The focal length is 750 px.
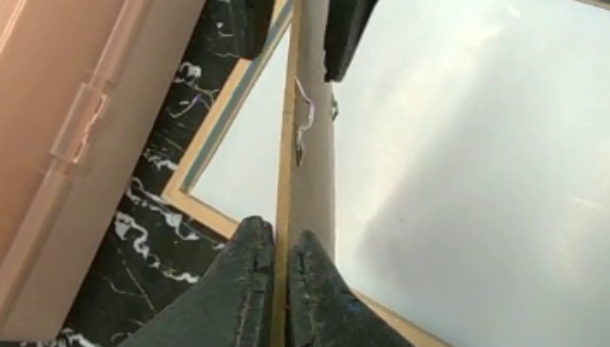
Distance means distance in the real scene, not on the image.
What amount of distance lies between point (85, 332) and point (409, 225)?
1.100ft

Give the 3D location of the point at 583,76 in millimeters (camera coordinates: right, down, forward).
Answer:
(224, -78, 600)

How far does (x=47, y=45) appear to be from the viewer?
624 millimetres

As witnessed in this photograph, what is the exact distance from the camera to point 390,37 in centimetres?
68.4

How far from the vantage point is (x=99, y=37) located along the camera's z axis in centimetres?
66.1

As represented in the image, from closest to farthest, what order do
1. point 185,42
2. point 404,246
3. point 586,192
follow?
point 586,192 → point 404,246 → point 185,42

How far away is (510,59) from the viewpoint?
62.9 cm

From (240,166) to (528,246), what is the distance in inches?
10.76

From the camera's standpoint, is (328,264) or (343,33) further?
(343,33)

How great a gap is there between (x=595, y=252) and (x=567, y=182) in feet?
0.19

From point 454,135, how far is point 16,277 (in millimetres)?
395

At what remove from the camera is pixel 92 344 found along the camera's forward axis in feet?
2.35

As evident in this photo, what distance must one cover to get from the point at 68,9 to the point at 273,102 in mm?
205

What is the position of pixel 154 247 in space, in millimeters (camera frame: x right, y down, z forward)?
(-146, 71, 723)

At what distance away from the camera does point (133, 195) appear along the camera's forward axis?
75.1cm

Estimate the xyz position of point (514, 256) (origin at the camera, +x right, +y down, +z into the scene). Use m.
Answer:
(0.161, 0.063, 0.579)

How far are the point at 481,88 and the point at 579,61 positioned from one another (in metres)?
0.08

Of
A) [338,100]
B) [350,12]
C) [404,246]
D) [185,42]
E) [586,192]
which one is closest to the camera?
[350,12]

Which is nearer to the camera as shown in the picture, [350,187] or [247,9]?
[247,9]

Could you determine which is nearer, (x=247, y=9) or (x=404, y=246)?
(x=247, y=9)

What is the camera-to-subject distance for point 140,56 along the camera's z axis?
27.74 inches

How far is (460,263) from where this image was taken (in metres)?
0.59

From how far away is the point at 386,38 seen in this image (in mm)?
685
